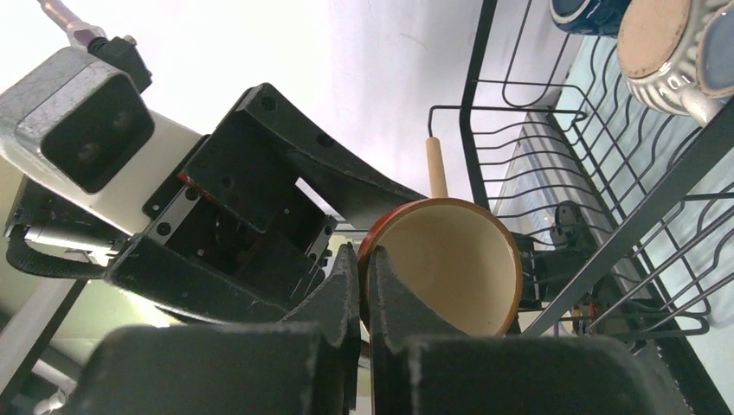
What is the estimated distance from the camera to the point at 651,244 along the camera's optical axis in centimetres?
34.7

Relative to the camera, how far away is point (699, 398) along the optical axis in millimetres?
303

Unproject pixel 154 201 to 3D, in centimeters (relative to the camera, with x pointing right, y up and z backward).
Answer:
(-9.9, 0.3, -17.1)

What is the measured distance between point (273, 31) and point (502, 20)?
0.335 m

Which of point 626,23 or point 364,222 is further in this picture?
point 626,23

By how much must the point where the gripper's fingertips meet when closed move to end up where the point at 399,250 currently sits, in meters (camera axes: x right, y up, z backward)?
(0.014, -0.001, -0.008)

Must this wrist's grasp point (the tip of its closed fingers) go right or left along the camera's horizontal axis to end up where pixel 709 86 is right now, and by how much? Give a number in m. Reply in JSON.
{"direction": "right", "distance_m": 0.155}

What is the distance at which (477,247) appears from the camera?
0.152m

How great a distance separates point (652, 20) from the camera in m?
0.221

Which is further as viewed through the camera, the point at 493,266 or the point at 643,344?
the point at 643,344

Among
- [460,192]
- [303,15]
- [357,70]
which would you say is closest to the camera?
[303,15]

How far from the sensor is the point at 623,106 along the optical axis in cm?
39.4

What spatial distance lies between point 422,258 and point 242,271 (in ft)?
0.299

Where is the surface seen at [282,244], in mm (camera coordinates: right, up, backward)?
(-47, -20, -201)

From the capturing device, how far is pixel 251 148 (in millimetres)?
186

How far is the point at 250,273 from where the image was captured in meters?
0.189

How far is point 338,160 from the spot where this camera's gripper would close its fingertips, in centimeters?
5.6

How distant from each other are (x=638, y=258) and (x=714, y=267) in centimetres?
8.5

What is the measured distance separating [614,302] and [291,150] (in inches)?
15.28

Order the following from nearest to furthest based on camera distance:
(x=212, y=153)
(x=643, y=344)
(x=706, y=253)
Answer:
(x=212, y=153), (x=706, y=253), (x=643, y=344)

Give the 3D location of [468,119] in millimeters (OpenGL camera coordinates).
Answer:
(126, 113, -478)

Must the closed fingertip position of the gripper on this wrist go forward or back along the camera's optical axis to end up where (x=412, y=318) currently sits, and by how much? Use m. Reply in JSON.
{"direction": "back", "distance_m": 0.071}

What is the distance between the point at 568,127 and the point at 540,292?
237 millimetres

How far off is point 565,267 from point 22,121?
18.46 inches

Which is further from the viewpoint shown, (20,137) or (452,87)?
(452,87)

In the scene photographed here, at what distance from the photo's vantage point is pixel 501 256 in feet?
0.482

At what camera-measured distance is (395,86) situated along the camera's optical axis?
24.35 inches
